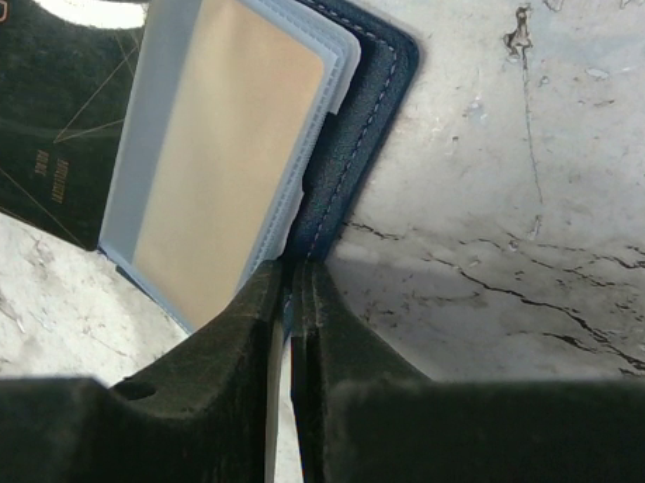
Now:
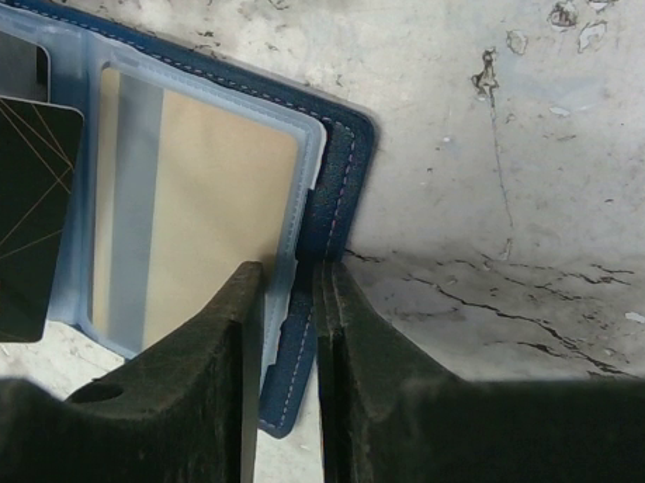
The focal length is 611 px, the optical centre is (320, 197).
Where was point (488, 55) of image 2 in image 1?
[522, 12]
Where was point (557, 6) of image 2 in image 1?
out of view
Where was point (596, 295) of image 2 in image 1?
[631, 282]
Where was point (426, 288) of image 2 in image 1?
[447, 270]
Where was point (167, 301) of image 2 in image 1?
[179, 275]
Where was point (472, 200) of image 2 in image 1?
[500, 172]
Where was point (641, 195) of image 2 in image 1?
out of view
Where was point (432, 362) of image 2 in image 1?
on the gripper
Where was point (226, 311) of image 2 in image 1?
on the gripper
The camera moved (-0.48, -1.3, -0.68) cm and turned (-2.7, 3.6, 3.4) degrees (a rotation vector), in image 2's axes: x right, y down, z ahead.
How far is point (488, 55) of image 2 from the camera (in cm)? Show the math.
Match in image 1: (522, 12)
Lens distortion: small
Corrected for the turn = (522, 12) rotated by (2.7, -3.6, -3.4) degrees = (471, -27)
Shift in y = -27 - 55 = -82 px
Pixels from centre = -27 - 197 = -224 px
Depth = (focal length * move down - pixels from centre * move ahead) / shift = (611 * (-1.3) - (-224) * (-0.68)) / (-82) = (-794.3 - 152.32) / (-82) = -946.62 / (-82) = 11.5 cm
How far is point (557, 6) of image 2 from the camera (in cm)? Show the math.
Match in image 1: out of view, so can't triangulate
Estimated depth ≈ 10.7 cm
